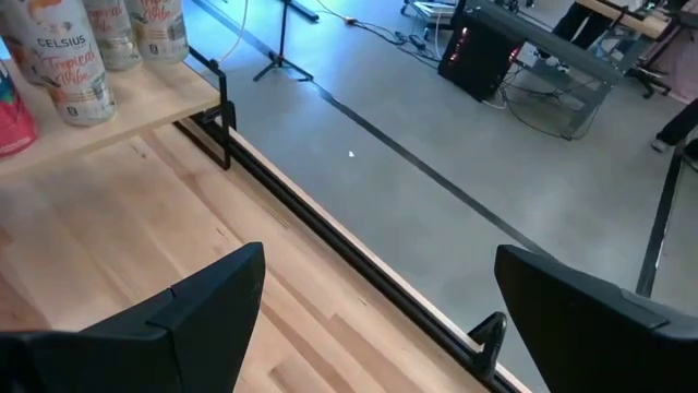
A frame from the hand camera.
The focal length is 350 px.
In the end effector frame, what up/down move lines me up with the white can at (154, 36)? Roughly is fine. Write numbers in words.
up by nine centimetres
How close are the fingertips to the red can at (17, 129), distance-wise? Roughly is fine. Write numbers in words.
forty-one centimetres
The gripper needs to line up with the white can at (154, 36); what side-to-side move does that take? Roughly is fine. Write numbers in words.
left by twenty-four centimetres
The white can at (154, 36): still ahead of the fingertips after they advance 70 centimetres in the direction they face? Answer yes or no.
no
